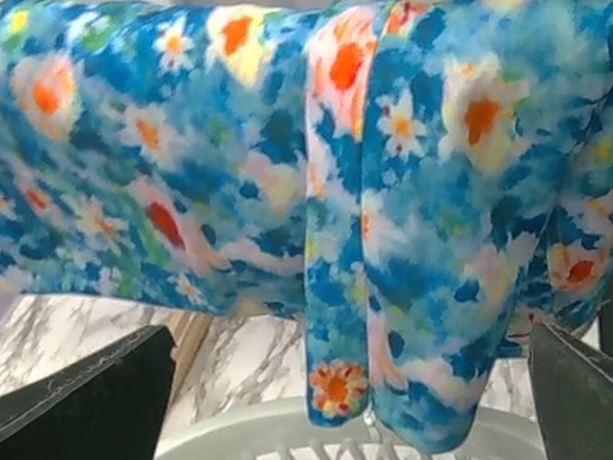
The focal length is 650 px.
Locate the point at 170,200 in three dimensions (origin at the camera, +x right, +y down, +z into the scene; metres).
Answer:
(-0.056, -0.012, 0.279)

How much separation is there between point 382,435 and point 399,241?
188mm

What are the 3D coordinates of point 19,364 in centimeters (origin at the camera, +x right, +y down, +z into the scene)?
(-32.7, 15.5, 77.3)

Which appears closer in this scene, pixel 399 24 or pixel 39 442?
pixel 39 442

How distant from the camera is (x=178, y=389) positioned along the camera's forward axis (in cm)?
64.4

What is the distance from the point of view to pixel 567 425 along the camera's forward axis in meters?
0.12

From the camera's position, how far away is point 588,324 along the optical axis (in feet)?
0.92

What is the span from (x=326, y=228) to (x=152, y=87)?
0.275ft

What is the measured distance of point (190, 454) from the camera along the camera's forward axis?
15.22 inches

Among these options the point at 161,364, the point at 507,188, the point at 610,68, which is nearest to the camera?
the point at 161,364

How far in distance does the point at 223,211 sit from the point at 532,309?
0.443ft

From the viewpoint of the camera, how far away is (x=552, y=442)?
12.7 centimetres

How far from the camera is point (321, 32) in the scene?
21.4 centimetres

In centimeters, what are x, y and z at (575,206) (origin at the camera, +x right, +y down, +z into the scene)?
(9.4, -0.8, 22.0)

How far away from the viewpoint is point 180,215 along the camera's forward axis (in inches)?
11.12

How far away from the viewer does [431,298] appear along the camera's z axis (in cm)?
21.7

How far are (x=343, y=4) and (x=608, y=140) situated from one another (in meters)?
0.10

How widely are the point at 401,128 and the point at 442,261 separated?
0.150 ft

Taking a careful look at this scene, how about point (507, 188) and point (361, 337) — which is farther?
point (361, 337)

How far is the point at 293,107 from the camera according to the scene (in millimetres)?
225

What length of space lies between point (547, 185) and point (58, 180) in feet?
0.72

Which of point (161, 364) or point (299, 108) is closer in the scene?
point (161, 364)

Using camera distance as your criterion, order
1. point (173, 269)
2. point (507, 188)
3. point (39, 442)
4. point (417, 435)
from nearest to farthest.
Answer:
point (39, 442)
point (507, 188)
point (417, 435)
point (173, 269)
